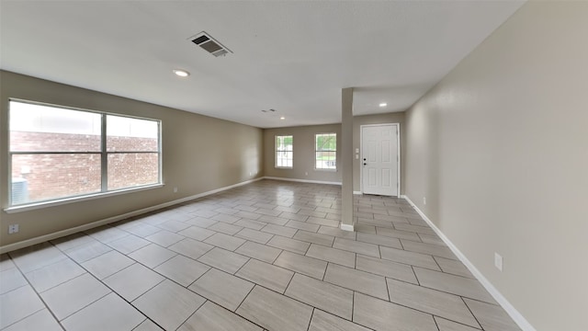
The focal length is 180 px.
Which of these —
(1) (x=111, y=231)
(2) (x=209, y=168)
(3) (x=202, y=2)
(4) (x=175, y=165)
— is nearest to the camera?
(3) (x=202, y=2)

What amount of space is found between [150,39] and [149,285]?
2338 millimetres

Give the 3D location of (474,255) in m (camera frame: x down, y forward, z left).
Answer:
(0.92, 1.83, -1.86)

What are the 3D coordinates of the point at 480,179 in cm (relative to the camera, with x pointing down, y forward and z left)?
(14, 175, -184)

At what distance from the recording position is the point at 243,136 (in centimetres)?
667

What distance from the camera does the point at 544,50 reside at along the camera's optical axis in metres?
1.15

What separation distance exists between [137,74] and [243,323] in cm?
318

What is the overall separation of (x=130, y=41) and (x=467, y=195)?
12.5 feet

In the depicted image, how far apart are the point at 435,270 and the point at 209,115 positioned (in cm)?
570

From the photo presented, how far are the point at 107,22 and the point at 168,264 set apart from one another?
236cm

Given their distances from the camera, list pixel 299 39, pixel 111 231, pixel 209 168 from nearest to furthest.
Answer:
pixel 299 39 → pixel 111 231 → pixel 209 168

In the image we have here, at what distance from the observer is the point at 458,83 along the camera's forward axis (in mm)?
2133

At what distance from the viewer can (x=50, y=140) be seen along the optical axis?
266 centimetres

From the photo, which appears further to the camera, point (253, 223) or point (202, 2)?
point (253, 223)

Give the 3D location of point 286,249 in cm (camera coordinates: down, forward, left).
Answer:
(110, 232, 10)

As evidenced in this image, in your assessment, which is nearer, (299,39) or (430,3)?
(430,3)

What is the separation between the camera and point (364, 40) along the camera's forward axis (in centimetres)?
169

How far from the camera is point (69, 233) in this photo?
2.77 m

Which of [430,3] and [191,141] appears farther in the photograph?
[191,141]

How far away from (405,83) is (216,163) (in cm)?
514

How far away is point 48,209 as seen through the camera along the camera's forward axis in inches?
102

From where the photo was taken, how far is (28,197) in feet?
8.19

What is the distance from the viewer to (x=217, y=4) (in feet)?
4.15
